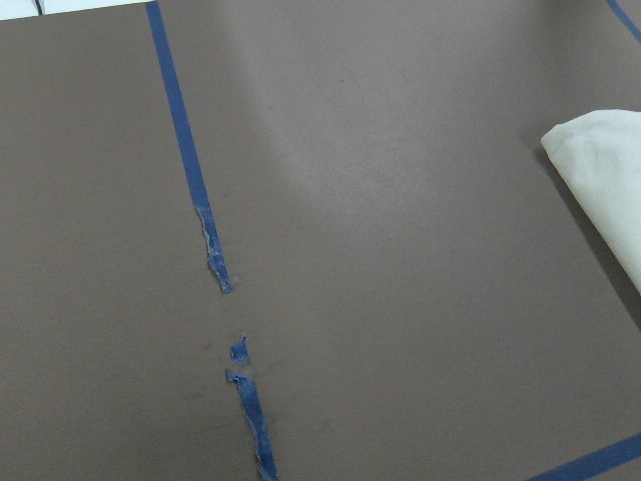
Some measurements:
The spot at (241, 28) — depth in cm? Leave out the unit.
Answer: 36.6
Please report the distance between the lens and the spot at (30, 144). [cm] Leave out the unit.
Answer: 30.1
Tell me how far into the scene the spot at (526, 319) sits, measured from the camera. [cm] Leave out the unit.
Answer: 27.5
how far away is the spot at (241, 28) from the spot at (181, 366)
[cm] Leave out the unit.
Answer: 26.2
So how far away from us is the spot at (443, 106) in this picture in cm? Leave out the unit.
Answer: 34.7
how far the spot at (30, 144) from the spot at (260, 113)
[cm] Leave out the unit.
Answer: 15.1
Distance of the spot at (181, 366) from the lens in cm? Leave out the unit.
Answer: 24.7
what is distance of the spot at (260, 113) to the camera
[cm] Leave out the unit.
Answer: 32.9
